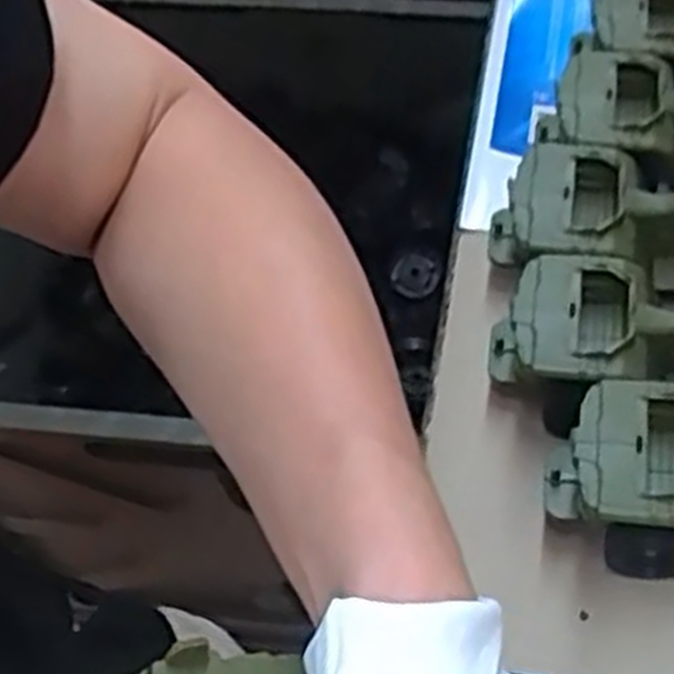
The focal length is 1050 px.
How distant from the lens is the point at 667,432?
0.503 m

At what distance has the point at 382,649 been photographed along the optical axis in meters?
0.220

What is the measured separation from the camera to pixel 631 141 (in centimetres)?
59.6

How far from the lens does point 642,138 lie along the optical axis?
0.596m

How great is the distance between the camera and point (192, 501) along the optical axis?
0.737 metres

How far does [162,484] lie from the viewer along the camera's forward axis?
2.364ft

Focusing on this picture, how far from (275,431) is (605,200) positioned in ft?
1.277

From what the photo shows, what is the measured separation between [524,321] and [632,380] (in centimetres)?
6.5

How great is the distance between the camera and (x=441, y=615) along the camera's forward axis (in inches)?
8.75

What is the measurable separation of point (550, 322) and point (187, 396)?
256 millimetres

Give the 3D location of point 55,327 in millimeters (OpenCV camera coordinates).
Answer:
(-224, -4, 910)

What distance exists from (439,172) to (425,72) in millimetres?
95

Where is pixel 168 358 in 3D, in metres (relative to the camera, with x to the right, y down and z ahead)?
(-0.049, 0.007, 0.329)

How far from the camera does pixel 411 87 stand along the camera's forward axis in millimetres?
947

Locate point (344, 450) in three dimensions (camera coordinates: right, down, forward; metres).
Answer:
(0.002, 0.028, 0.260)

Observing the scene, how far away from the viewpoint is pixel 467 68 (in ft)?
2.899
